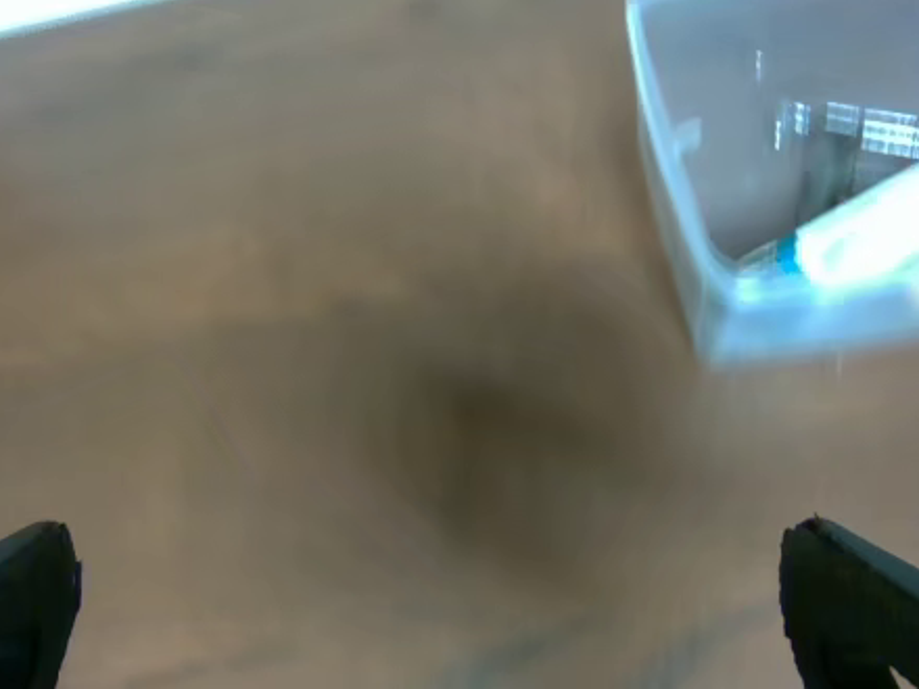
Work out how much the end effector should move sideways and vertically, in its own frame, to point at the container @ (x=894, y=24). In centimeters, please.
24.5 cm to the right, then 5.3 cm up
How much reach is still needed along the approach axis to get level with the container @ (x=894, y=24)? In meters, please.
approx. 0.329 m
